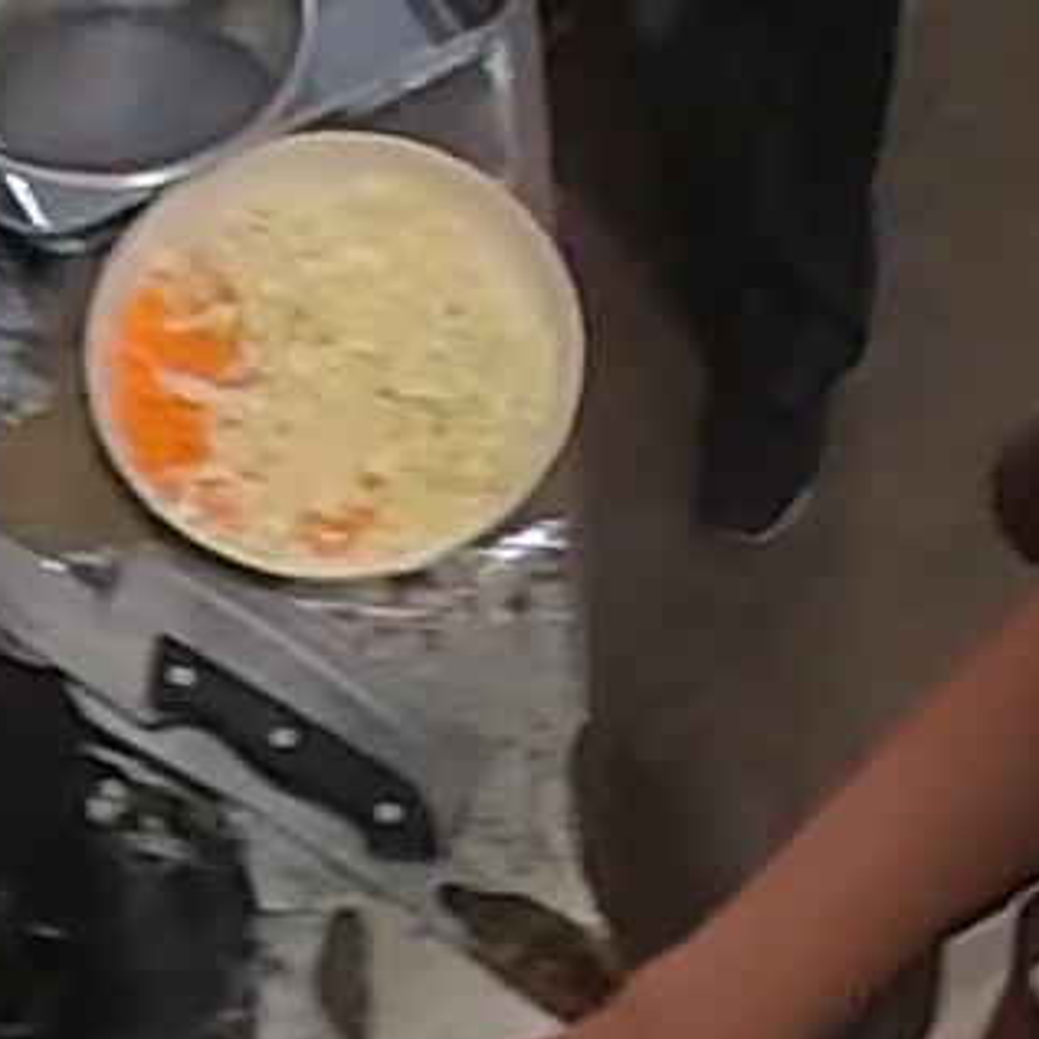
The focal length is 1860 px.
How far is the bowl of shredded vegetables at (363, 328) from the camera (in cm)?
74.7
